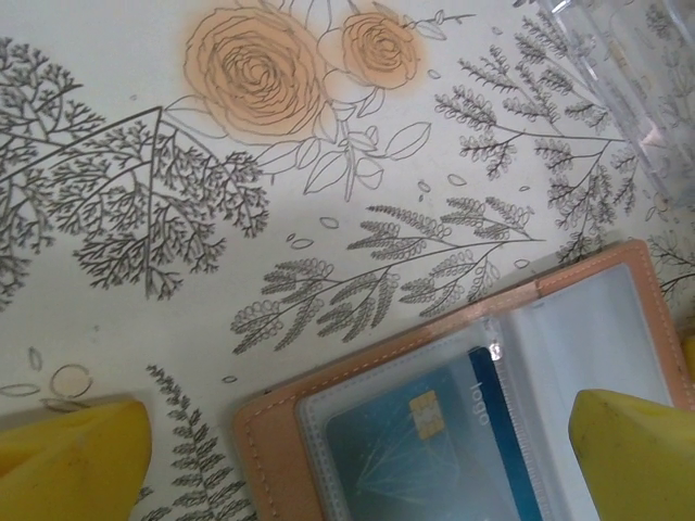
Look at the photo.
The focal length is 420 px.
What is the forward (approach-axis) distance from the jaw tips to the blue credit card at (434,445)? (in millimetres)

13 mm

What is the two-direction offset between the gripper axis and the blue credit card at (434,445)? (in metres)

right by 0.021 m / down by 0.024 m

